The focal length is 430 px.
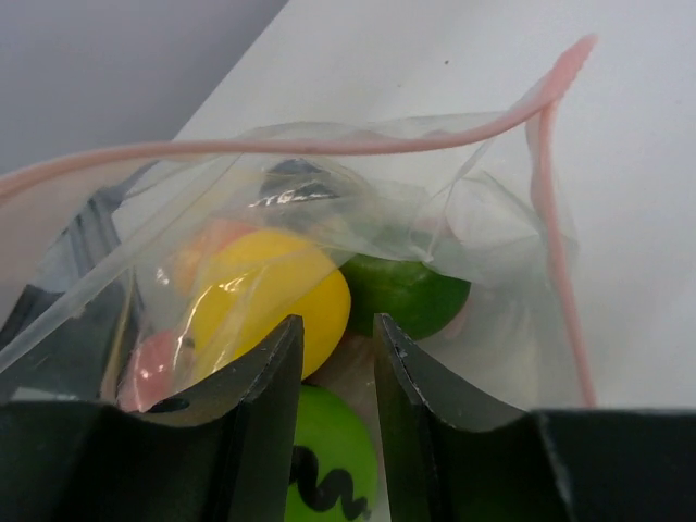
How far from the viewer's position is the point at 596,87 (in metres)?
0.248

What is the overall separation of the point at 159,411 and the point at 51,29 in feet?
1.873

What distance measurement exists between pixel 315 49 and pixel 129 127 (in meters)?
0.286

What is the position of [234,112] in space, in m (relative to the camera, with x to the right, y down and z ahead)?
(-0.126, -0.169, 0.472)

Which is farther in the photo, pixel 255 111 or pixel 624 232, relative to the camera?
pixel 255 111

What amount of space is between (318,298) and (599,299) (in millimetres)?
134

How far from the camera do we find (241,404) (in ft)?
0.242

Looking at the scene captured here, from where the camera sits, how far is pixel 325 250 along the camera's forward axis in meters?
0.196

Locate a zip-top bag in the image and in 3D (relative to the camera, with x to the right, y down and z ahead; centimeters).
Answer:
(479, 218), at (7.7, -2.7, 25.0)

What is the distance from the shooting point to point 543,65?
0.275 meters

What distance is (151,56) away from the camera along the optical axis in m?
0.528

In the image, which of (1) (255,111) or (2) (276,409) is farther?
(1) (255,111)

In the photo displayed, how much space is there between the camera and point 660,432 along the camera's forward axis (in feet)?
0.109

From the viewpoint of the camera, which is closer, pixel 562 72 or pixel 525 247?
pixel 525 247

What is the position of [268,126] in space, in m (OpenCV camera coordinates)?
(-0.078, -0.134, 0.414)

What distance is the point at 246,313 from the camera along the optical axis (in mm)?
173

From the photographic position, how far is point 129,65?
0.521m

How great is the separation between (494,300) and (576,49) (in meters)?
0.169
